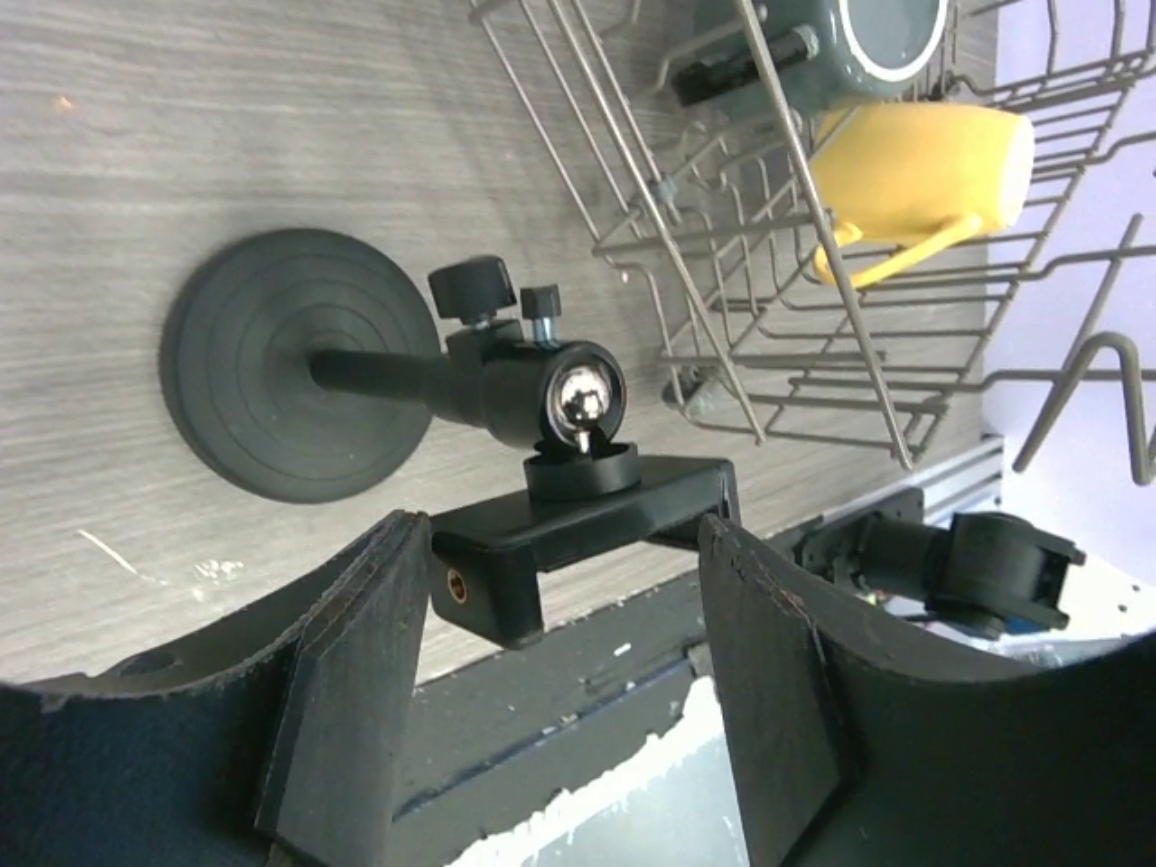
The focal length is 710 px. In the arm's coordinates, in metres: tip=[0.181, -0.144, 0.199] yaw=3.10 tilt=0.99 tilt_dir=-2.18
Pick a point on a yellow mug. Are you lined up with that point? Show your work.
Yellow mug: pixel (916, 176)
Spot straight below the gripper: (563, 524)
Error right in the image ≈ 0.302 m
Error up in the image ≈ 0.137 m
Image right, in the arm's axes = (cos(yaw), sin(yaw)) = (cos(3.10), sin(3.10)) = (-0.999, 0.042)
Image up, in the arm's axes = (-sin(yaw), cos(yaw)) = (-0.042, -0.999)
Move = error right × image right + error up × image up = 0.302 × (-0.999, 0.042) + 0.137 × (-0.042, -0.999) = (-0.307, -0.124) m
New position = tip + move = (0.181, -0.144) + (-0.307, -0.124) = (-0.126, -0.268) m
Distance to move = √((-0.307)² + (-0.124)²) = 0.331 m
Lined up (within 0.02 m)? 0.331 ≥ 0.02, so no
